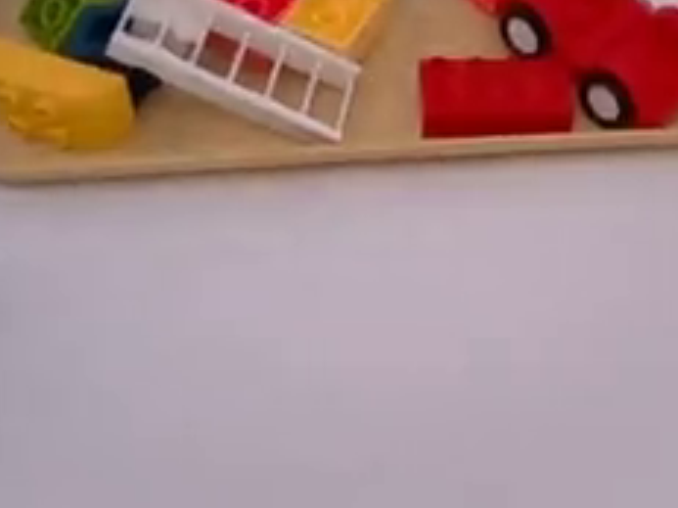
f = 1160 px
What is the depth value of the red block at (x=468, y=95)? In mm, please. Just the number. 480
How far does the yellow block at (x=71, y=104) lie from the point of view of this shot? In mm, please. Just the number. 444
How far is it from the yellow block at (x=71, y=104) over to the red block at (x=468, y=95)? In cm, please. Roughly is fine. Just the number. 16
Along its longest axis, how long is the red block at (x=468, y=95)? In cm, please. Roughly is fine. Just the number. 6
